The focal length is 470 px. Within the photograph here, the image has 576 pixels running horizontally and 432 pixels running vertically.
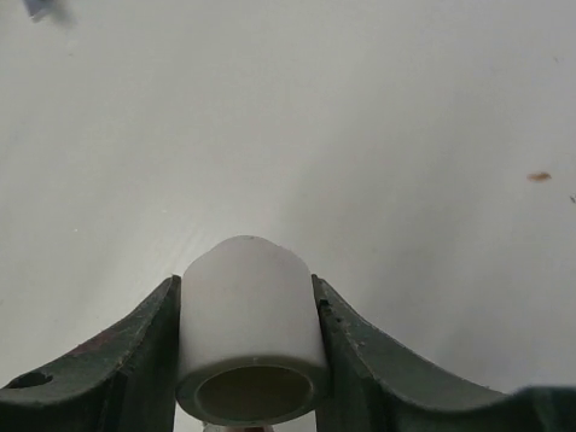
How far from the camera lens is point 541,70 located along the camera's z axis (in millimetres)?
245

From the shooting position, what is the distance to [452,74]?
0.259 m

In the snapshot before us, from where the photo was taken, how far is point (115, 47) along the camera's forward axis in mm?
348

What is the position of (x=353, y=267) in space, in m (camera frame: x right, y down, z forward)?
(0.034, 0.027, 0.250)

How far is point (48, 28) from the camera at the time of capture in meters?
0.379

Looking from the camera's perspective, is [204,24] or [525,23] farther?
[204,24]

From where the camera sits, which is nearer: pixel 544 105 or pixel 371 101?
pixel 544 105

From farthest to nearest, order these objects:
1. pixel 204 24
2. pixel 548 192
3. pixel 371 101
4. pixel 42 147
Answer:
pixel 42 147 > pixel 204 24 > pixel 371 101 > pixel 548 192

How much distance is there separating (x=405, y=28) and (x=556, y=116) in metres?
0.094

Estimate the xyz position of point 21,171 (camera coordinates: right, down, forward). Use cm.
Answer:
(-20.3, -3.4, 34.8)

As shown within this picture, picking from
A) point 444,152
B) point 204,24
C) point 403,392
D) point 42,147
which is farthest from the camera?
point 42,147

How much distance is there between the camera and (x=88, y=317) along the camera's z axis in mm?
295

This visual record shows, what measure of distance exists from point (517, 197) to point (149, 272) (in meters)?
0.209

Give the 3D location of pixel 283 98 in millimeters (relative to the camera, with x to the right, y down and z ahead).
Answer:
(-3, -71, 289)

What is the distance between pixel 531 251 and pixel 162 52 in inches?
10.37

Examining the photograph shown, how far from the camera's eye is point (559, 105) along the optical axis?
238 mm

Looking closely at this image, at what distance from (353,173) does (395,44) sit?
0.080 meters

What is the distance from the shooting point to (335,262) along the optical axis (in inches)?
9.98

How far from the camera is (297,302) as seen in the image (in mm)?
115

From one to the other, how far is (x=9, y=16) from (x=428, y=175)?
0.384 m

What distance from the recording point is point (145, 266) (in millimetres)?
291

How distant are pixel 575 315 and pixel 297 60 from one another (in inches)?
7.90

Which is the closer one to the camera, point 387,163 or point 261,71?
point 387,163
